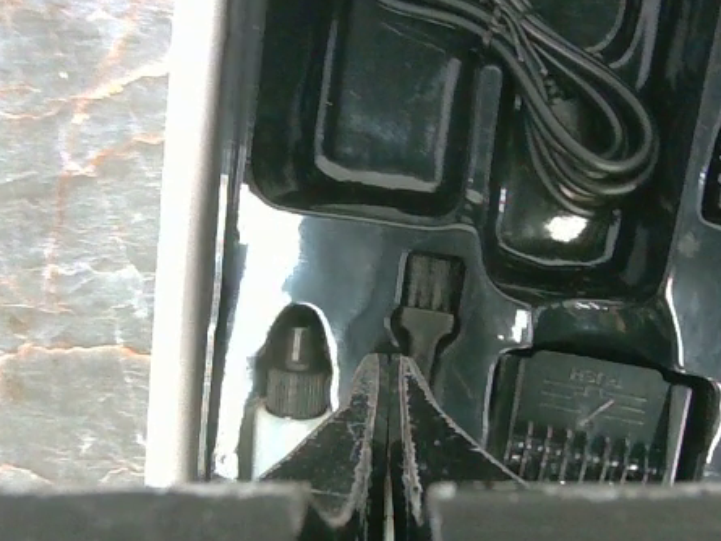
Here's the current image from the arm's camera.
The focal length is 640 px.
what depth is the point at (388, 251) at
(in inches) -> I'd estimate 5.9 in.
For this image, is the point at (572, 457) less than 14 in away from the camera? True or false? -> true
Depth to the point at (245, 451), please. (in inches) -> About 6.4 in.
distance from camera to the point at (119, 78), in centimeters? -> Estimated at 20.9 cm.
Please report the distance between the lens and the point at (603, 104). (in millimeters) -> Approximately 156 mm.
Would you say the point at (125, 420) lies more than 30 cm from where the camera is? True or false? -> false
